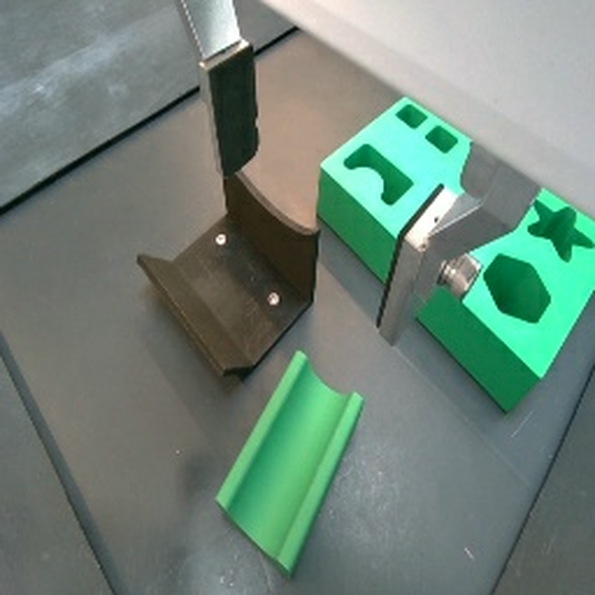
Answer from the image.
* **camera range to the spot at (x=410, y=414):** 11.6 inches
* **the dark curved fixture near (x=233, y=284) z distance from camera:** 13.4 inches
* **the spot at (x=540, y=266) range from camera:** 11.9 inches
